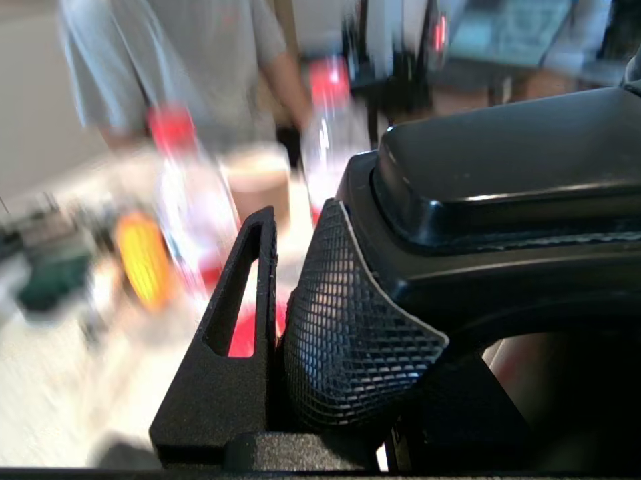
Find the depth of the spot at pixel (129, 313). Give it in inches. 17.5 in
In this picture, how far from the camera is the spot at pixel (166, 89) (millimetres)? 929 mm
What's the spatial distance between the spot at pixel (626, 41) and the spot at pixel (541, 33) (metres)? 0.190 m
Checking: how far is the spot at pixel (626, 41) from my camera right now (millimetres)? 1122 mm
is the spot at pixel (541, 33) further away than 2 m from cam no
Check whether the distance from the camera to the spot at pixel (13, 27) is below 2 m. yes
